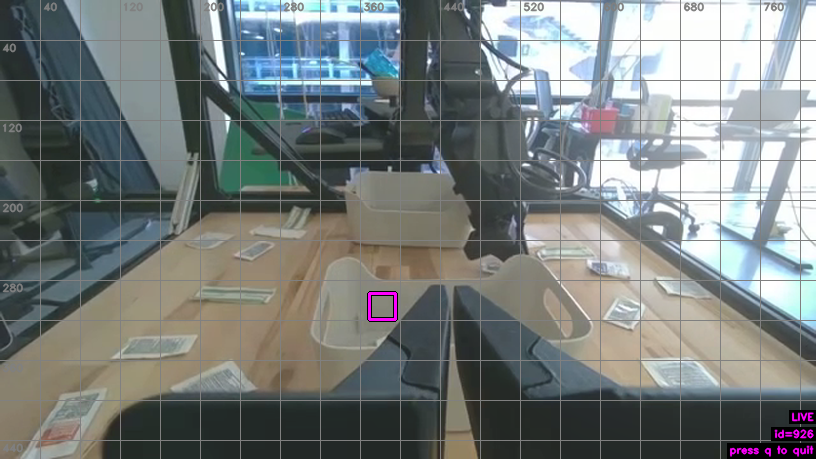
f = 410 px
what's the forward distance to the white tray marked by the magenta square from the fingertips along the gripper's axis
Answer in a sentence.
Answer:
Along the gripper's pointing direction, the white tray marked by the magenta square lies ahead of the fingertips by 24.5cm.
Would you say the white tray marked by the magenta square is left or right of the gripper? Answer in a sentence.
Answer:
To reach the white tray marked by the magenta square, the hand has to go left.
